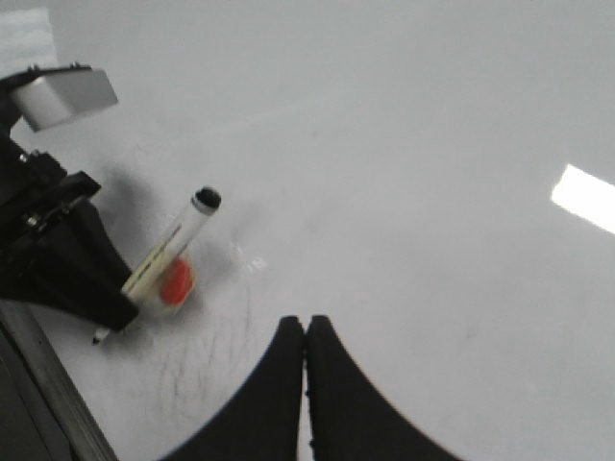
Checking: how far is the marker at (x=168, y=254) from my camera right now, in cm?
The marker at (x=168, y=254) lies at roughly 28.4 centimetres from the camera.
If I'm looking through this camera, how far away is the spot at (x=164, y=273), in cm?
The camera sees the spot at (x=164, y=273) at a depth of 29.0 centimetres.
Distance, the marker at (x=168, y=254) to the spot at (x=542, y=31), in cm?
Between the marker at (x=168, y=254) and the spot at (x=542, y=31), the distance is 26.8 centimetres.
